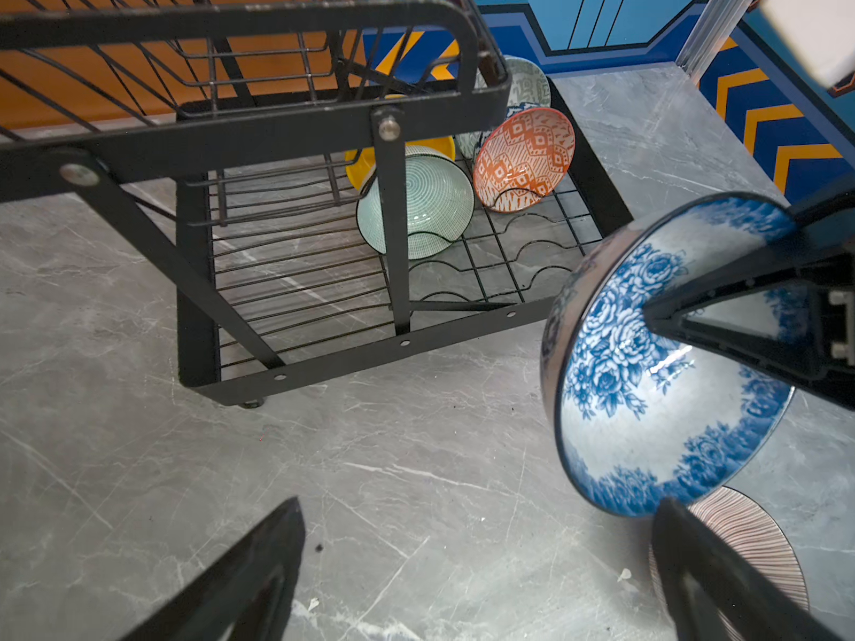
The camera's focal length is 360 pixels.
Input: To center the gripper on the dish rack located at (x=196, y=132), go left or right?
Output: left
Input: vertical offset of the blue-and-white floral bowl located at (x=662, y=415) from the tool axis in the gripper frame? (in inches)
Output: down: 1.3 inches
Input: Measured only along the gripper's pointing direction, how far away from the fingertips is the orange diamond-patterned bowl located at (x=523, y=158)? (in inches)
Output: 15.7 inches
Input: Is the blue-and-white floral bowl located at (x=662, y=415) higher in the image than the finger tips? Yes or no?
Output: yes
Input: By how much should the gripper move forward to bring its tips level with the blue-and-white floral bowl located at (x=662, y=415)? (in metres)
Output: 0.073 metres
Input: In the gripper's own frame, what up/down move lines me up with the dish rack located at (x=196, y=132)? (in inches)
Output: up: 3.3 inches
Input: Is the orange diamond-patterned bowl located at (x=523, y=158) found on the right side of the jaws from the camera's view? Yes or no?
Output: yes
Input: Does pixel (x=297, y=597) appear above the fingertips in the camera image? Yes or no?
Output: no
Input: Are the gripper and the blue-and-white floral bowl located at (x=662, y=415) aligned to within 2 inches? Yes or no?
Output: no
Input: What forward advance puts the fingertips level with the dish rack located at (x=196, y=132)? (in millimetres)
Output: 68 millimetres
